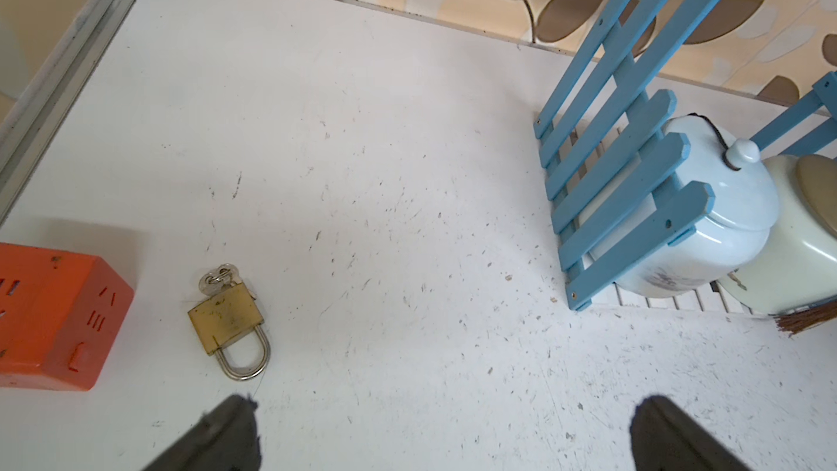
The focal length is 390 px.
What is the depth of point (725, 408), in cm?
34.6
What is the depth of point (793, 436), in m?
0.351
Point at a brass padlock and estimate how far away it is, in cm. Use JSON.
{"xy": [225, 317], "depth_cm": 26.1}
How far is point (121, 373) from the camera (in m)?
0.241
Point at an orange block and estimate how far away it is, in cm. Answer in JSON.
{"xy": [18, 319], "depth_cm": 19.3}
